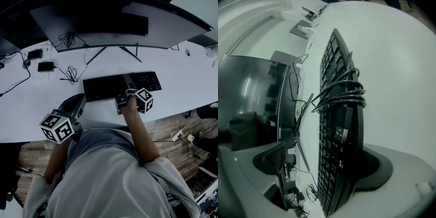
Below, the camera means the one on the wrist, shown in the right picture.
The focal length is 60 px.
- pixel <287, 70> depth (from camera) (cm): 25
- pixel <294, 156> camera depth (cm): 34
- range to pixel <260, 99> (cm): 17
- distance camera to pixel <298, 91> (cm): 42
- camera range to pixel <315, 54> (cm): 31
